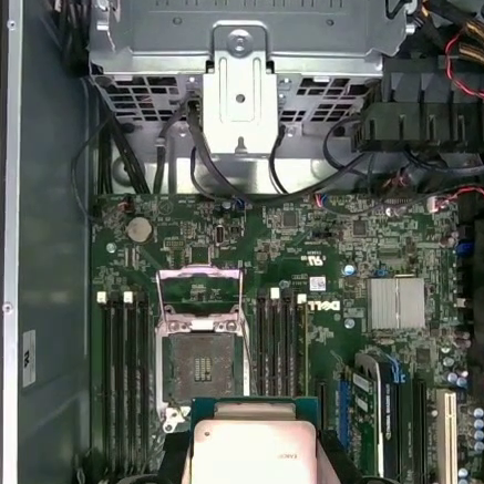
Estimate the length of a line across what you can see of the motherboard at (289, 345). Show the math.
Actual size ≈ 30.8 cm
Opposite edges: (91, 345), (469, 345)
Size in pixels = 469 − 91 = 378 px
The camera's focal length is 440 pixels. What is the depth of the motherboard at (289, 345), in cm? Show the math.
Depth = focal length × actual size / size in pixels = 440 × 30.8 / 378 = 35.9 cm
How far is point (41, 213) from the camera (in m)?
0.250
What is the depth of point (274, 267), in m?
0.361
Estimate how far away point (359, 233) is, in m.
0.364
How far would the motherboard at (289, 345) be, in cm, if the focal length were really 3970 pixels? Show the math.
Depth = focal length × actual size / size in pixels = 3970 × 30.8 / 378 = 323.5 cm
